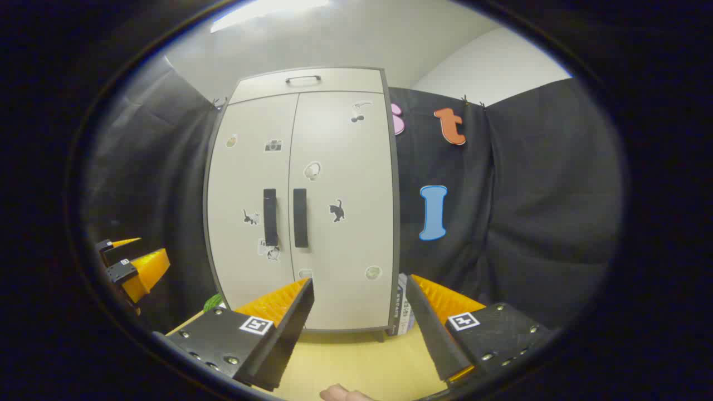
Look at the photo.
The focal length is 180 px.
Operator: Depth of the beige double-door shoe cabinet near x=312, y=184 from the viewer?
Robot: 41.3 cm.
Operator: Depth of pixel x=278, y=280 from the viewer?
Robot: 40.7 cm.
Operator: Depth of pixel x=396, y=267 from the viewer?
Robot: 43.1 cm.
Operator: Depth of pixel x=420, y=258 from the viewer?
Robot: 86.5 cm.
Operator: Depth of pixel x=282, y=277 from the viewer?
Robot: 40.8 cm.
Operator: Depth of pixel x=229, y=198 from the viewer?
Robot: 38.6 cm.
